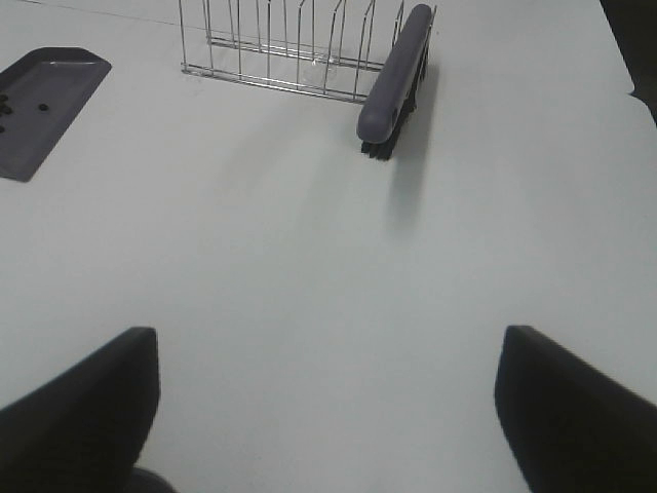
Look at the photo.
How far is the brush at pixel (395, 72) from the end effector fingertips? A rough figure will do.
Distance is 16 inches.
